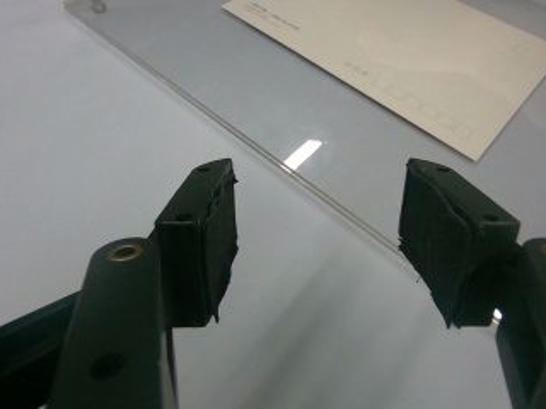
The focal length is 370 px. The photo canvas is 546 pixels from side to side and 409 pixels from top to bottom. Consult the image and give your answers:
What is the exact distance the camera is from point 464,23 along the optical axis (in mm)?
250

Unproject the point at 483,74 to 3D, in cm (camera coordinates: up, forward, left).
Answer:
(8.0, 21.7, -12.9)

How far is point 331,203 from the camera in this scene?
16.1cm

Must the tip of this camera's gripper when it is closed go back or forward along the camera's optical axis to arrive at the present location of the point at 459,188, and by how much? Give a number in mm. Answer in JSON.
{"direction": "back", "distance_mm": 22}

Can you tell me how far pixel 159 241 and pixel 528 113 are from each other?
0.707 feet

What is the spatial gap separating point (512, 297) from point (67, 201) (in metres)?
0.160

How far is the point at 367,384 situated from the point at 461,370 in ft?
0.112

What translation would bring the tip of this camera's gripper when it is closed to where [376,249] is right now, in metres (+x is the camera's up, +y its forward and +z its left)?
(-0.023, 0.042, -0.031)

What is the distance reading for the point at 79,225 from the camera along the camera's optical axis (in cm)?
15.2

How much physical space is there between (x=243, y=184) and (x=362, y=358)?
8.6 centimetres

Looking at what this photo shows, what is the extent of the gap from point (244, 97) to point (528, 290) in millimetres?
164

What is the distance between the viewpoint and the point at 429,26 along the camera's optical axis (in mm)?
245

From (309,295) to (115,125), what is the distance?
0.408 feet

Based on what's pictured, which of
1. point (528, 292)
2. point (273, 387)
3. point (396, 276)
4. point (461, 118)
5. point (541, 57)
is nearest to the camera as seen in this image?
point (528, 292)

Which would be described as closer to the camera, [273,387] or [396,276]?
[273,387]

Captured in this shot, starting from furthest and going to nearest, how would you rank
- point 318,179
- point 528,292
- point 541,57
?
point 541,57, point 318,179, point 528,292

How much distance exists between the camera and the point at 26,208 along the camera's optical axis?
6.13 inches

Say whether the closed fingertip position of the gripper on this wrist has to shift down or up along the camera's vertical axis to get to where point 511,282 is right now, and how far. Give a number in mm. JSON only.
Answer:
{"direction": "down", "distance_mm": 20}

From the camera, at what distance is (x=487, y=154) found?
18.1 centimetres

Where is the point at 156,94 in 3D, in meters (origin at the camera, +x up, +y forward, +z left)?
(0.058, 0.197, 0.061)

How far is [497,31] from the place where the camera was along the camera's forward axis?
0.245 metres

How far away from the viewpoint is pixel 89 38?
0.734 feet

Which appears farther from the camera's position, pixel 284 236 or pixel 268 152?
pixel 268 152

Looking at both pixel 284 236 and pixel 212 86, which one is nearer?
pixel 284 236

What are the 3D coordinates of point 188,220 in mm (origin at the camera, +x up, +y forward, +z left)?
(-3, 77, 17)

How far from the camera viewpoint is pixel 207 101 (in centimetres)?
19.5

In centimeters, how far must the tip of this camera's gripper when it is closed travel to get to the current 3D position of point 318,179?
6.2
